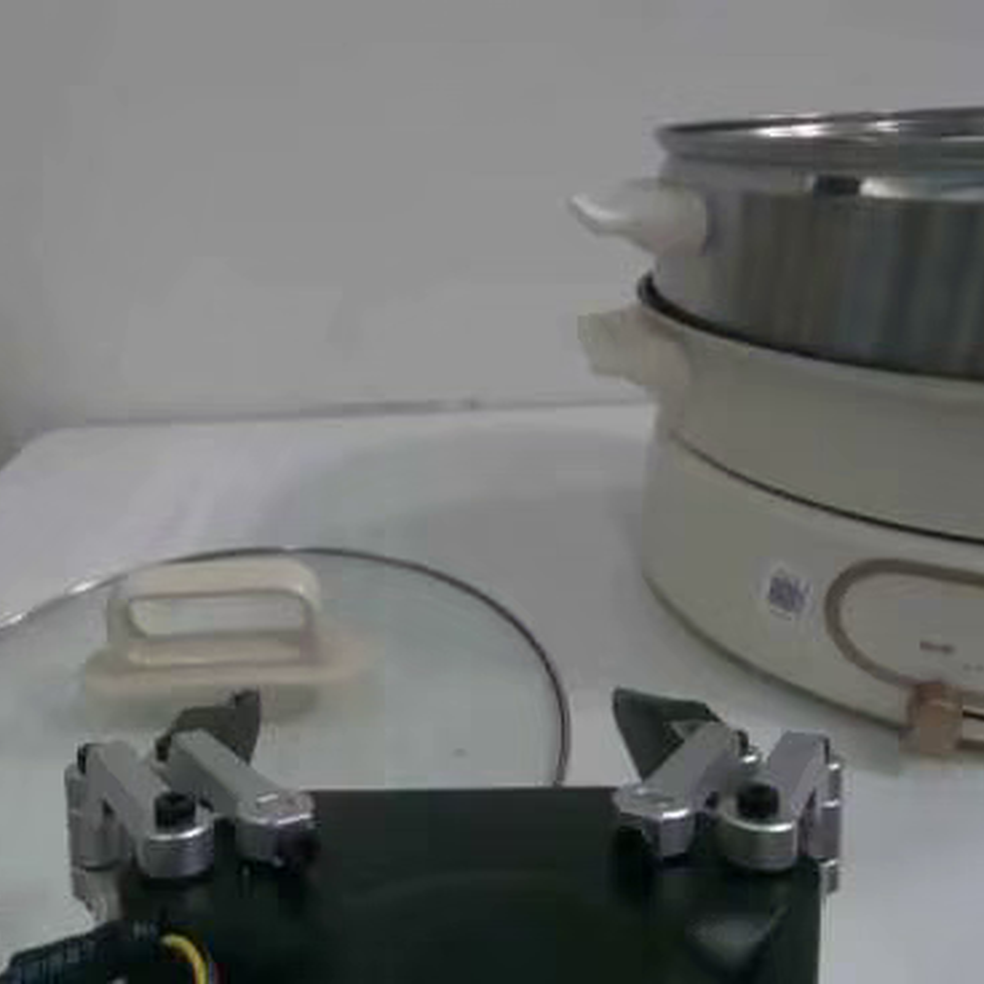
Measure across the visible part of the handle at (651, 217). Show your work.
Actual size ~ 5.1 cm
Edge pixels: (578, 217), (707, 217)
Size in the image = 707 - 578 = 129 px
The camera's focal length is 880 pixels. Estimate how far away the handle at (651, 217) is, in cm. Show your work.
Distance = focal length * actual size / size in the image = 880 * 5.1 / 129 = 34.8 cm
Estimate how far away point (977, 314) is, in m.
0.27
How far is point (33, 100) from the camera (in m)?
0.63
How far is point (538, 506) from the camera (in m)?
0.55
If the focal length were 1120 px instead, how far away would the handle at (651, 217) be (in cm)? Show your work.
Distance = focal length * actual size / size in the image = 1120 * 5.1 / 129 = 44.3 cm
